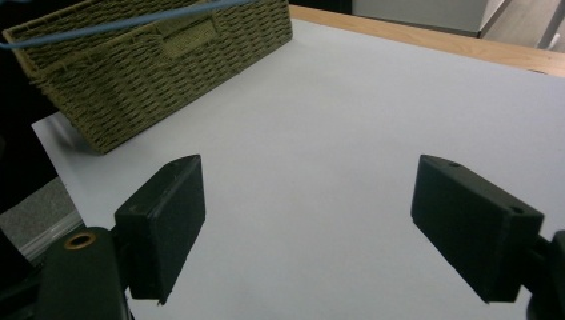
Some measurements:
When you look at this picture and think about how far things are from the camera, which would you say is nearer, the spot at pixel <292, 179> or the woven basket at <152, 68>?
the spot at pixel <292, 179>
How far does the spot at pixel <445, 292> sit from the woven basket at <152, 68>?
40.7 cm
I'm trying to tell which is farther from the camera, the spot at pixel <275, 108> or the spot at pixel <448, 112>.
the spot at pixel <275, 108>
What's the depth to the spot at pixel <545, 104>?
32.5 cm
